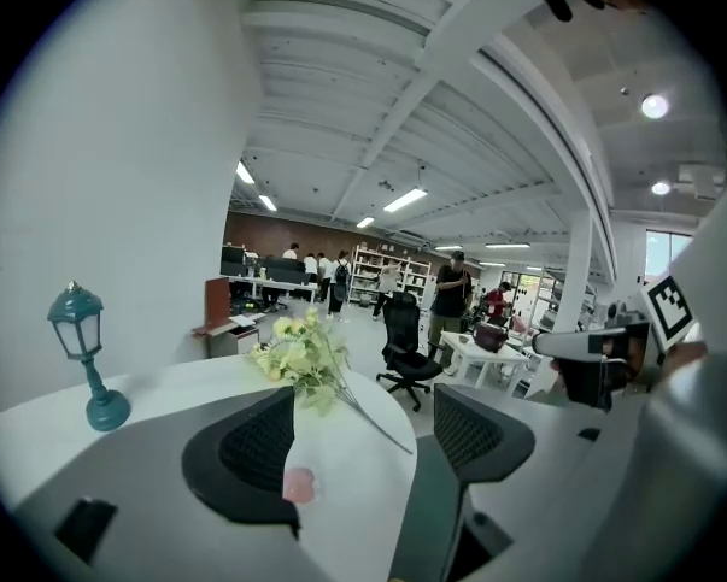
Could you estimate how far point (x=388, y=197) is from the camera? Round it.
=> Around 362 centimetres.
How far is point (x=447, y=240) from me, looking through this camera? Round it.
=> About 491 centimetres from the camera.
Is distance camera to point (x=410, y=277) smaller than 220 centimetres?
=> no
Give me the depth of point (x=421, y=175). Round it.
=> That's 251 centimetres.
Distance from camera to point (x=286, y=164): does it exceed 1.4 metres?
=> yes
